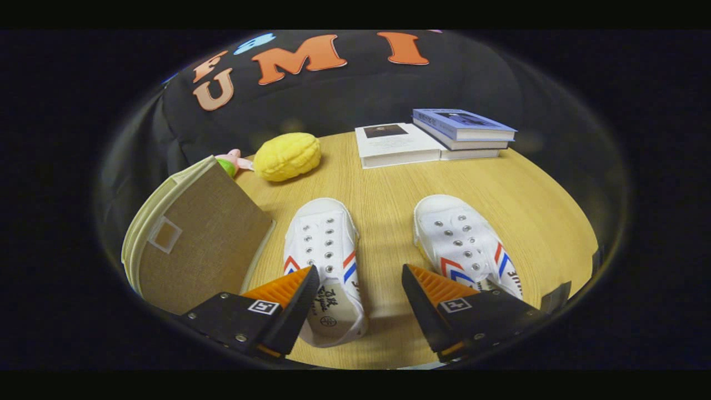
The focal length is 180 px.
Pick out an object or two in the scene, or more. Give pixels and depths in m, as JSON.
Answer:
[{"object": "round wooden table", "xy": [389, 189], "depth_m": 0.304}, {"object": "black cloth wall", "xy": [344, 100], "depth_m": 0.607}]

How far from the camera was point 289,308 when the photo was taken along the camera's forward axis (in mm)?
78

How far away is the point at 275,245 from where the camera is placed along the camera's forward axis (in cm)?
25.2

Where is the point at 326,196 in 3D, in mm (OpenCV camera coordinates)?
(-59, -21, 320)

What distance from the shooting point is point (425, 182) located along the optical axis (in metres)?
0.30

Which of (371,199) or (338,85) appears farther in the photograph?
(338,85)

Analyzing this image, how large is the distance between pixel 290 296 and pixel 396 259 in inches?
5.59

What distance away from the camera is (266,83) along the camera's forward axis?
503 mm

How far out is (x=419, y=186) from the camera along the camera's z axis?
0.29 meters

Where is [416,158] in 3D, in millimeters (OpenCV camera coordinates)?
(117, -116, 349)

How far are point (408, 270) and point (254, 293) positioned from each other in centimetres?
11.4

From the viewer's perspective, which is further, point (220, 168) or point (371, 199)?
point (371, 199)

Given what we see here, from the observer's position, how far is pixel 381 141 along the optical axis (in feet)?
1.34

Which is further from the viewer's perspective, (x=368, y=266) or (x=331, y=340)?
(x=368, y=266)

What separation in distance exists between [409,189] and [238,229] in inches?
10.56

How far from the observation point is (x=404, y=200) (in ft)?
0.91

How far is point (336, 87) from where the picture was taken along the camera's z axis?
56.1 centimetres

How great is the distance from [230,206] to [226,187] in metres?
0.03
